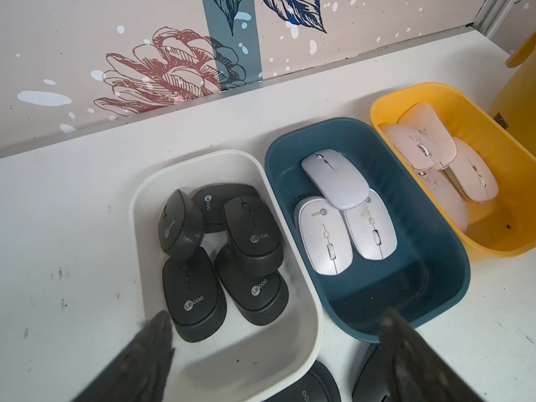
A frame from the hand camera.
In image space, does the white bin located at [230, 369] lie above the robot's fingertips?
No.
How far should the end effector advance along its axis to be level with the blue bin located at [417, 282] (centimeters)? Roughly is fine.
17 centimeters.
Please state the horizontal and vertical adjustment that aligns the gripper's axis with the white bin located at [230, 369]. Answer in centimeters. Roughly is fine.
Left by 5 centimeters; down by 21 centimeters.
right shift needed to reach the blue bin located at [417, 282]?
Yes.
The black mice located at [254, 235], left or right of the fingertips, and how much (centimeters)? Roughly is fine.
Left by 2 centimeters.
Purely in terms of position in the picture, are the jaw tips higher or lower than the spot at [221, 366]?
Higher.
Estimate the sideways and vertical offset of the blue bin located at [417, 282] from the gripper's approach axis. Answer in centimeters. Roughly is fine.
Right by 17 centimeters; down by 17 centimeters.
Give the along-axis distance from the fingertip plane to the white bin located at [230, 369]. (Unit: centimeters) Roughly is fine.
10 centimeters.
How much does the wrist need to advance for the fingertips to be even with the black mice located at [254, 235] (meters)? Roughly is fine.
0.17 meters.
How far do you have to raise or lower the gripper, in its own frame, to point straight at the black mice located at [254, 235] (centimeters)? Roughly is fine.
Down by 10 centimeters.
